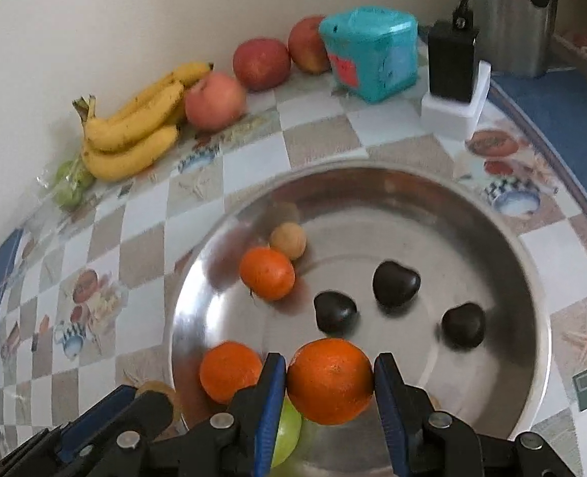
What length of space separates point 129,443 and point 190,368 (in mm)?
131

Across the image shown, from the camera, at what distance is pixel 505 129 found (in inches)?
9.02

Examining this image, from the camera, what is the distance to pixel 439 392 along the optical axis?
0.481ft

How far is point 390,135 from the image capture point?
0.261 meters

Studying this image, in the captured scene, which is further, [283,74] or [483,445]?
[283,74]

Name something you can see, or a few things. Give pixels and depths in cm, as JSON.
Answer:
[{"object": "green fruit", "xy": [288, 432], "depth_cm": 14.0}, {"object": "metal bowl", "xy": [534, 299], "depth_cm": 12.5}, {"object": "small tan fruit", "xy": [287, 241], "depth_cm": 20.8}]

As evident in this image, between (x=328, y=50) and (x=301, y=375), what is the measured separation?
0.994ft

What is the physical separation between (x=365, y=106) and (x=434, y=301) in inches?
8.26

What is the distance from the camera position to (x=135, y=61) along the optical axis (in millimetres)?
369

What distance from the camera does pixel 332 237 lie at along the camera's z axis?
22.1 centimetres

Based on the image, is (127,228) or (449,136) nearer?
(449,136)

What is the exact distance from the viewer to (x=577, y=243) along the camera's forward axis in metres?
0.157

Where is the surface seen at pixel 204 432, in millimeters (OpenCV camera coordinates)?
(-25, 49, 68)

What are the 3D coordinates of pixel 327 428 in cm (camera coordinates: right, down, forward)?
(1.8, 10.9, 15.6)

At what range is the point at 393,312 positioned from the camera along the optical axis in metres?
0.181

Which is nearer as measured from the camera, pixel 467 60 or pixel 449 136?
pixel 467 60

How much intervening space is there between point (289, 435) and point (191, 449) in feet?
0.316

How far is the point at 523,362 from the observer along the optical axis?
119 mm
